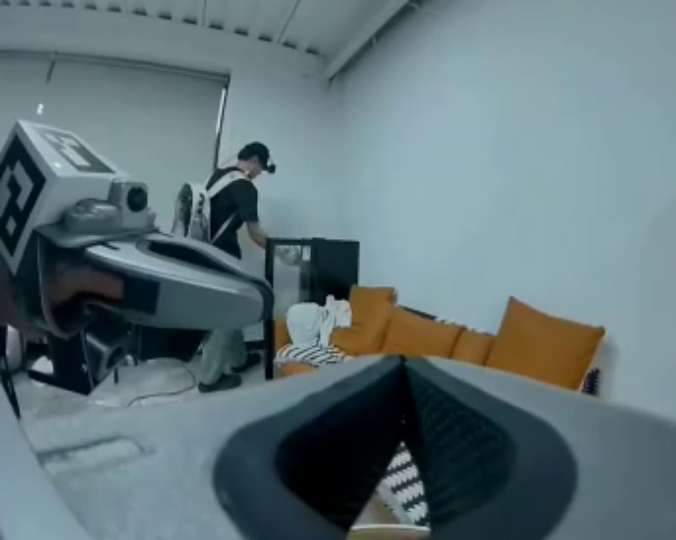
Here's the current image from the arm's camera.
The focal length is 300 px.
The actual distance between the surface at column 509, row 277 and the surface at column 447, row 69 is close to 4.3 ft.
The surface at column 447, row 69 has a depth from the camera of 4.7 ft.
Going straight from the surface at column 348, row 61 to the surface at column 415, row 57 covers 4.2 ft.
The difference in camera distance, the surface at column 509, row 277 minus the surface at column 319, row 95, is -5.6 ft.
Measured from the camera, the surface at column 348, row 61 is 8.7 ft away.
